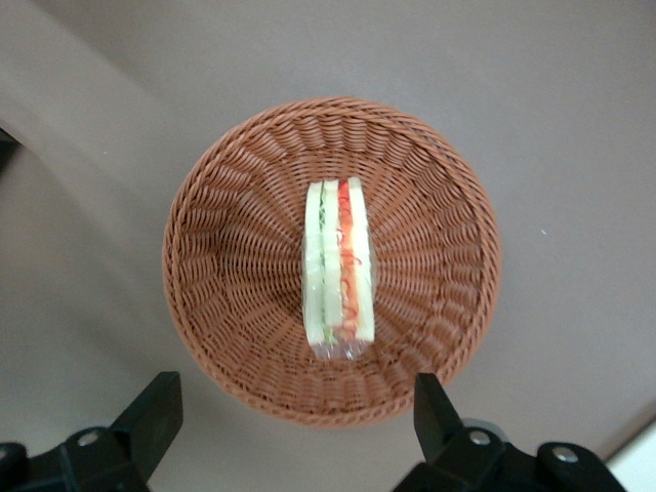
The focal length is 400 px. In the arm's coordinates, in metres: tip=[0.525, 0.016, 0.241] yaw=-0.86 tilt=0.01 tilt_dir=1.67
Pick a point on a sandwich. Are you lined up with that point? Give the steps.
Sandwich: pixel (337, 269)
Where the gripper would land: (315, 293)
Offset right in the image ≈ 0.017 m
Offset up in the image ≈ 0.017 m
Image right, in the arm's axes = (cos(yaw), sin(yaw)) = (cos(-0.86), sin(-0.86)) = (0.652, -0.758)
Image up, in the arm's axes = (-sin(yaw), cos(yaw)) = (0.758, 0.652)
Move = offset right × image right + offset up × image up = 0.017 × (0.652, -0.758) + 0.017 × (0.758, 0.652) = (0.024, -0.002) m
New position = tip + move = (0.525, 0.016) + (0.024, -0.002) = (0.549, 0.014) m
Distance to move = √(0.024² + (-0.002)²) = 0.024 m
Lined up (within 0.02 m)? 0.024 ≥ 0.02, so no
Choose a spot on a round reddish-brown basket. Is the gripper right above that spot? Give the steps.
Round reddish-brown basket: pixel (232, 206)
Where the gripper would land: (315, 293)
Offset right in the image ≈ -0.082 m
Offset up in the image ≈ 0.061 m
Image right, in the arm's axes = (cos(yaw), sin(yaw)) = (cos(-0.86), sin(-0.86)) = (0.652, -0.758)
Image up, in the arm's axes = (-sin(yaw), cos(yaw)) = (0.758, 0.652)
Move = offset right × image right + offset up × image up = -0.082 × (0.652, -0.758) + 0.061 × (0.758, 0.652) = (-0.007, 0.102) m
New position = tip + move = (0.525, 0.016) + (-0.007, 0.102) = (0.518, 0.118) m
Distance to move = √((-0.007)² + 0.102²) = 0.102 m
Lined up (within 0.02 m)? 0.102 ≥ 0.02, so no
